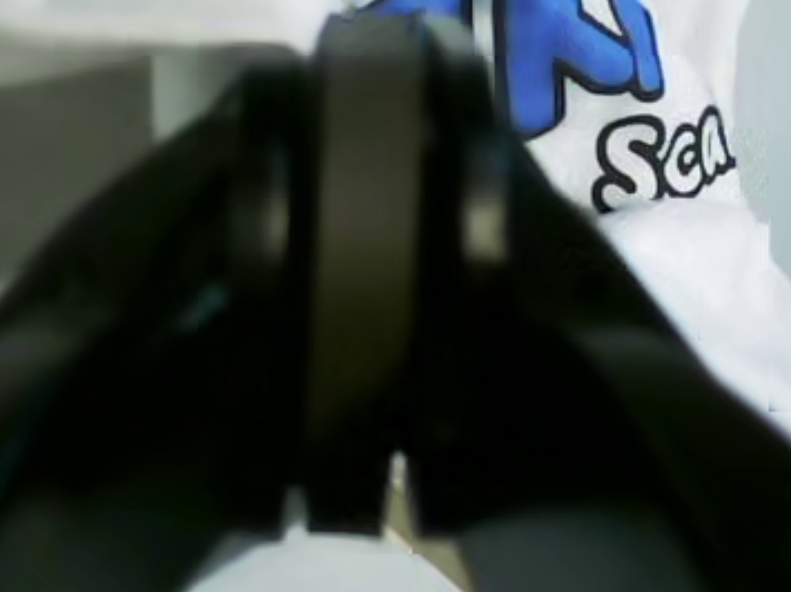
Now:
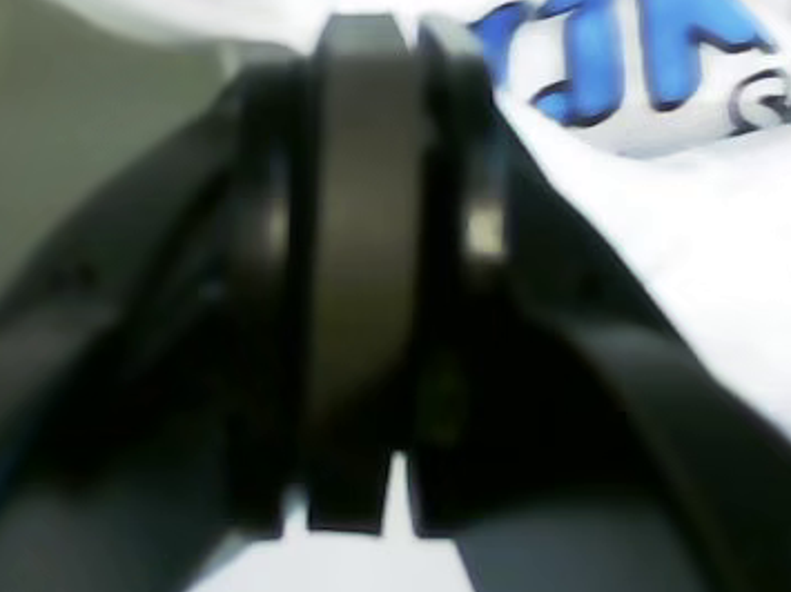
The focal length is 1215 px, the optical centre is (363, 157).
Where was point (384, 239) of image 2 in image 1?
moved
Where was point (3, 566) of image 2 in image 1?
on the gripper
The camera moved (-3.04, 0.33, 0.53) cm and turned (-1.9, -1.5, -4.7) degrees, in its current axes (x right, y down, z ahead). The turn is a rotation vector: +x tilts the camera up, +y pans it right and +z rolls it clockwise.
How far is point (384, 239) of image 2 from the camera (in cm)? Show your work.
Same point in image 1: it moved, so can't triangulate
Depth ≈ 9.7 cm
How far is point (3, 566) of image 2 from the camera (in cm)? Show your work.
Same point in image 1: it moves with the camera, so can't triangulate
Depth ≈ 6.8 cm
